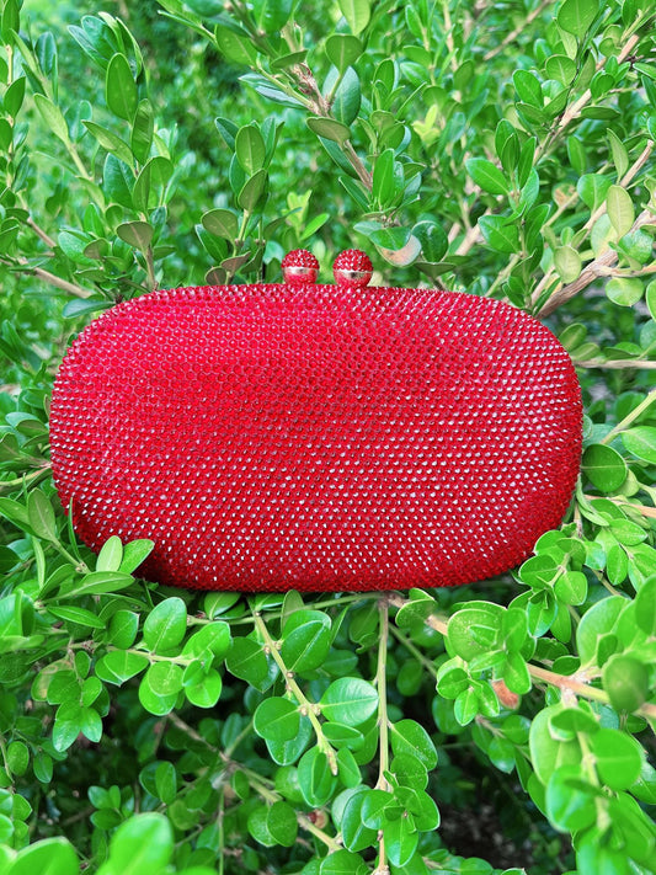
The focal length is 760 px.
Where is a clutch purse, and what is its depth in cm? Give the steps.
Position in the image: (316, 435)
Edges: (51, 427), (579, 438)
Size in the image = √((579 − 51)² + (438 − 427)²) = 528 px
True size ≈ 20.6 cm
Depth = focal length × true size ÷ size in the image = 760 × 20.6 ÷ 528 = 29.7 cm
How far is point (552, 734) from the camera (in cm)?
20.2
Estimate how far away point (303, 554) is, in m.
0.299
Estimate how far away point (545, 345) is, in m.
0.302
